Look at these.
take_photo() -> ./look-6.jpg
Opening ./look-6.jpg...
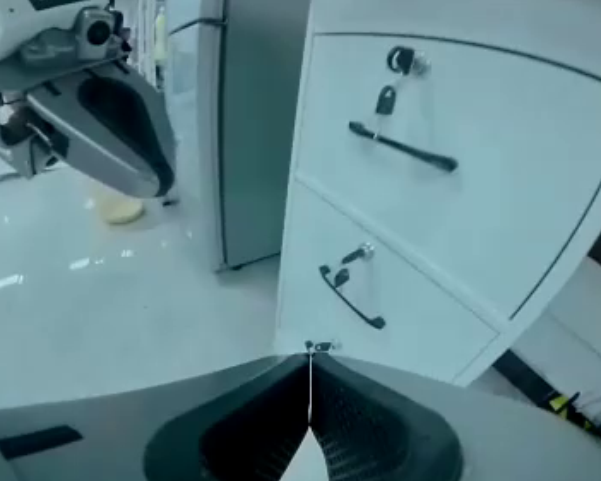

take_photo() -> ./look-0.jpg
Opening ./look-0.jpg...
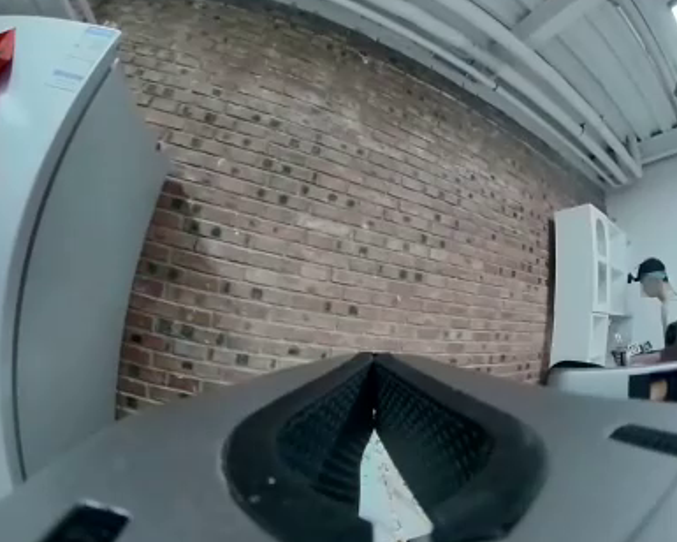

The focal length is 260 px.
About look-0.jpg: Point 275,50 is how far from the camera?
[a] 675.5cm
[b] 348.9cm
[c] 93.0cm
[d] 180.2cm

c

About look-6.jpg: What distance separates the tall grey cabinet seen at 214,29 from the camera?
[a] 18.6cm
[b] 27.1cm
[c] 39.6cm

c

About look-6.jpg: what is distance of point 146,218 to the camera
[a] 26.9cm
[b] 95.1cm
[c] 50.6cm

b

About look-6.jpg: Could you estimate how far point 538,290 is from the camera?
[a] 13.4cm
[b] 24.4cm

a

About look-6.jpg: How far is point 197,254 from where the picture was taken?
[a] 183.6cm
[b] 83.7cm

b

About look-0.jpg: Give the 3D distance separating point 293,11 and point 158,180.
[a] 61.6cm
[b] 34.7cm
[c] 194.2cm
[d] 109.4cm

d

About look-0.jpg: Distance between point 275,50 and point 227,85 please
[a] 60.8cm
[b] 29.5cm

b

